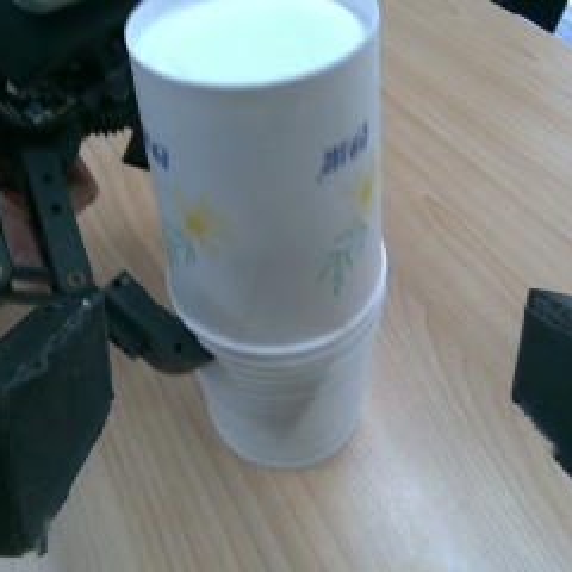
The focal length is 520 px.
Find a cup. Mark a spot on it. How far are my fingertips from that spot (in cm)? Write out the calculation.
Where the fingertips would meet: pixel (306, 315), depth ≈ 11.2 cm
Cup: pixel (237, 172), depth ≈ 10.8 cm
Forward = object depth − fingertip depth = 10.8 − 11.2 = -0.4 cm
Right of the fingertips ≈ -1.5 cm
Down from the fingertips ≈ -3.0 cm
Straight-line distance = √(forward² + right² + down²) = √((-0.4)² + (-1.5)² + (-3.0)²) = 3.4 cm
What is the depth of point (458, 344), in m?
0.263
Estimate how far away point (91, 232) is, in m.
0.333
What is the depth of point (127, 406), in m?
0.257
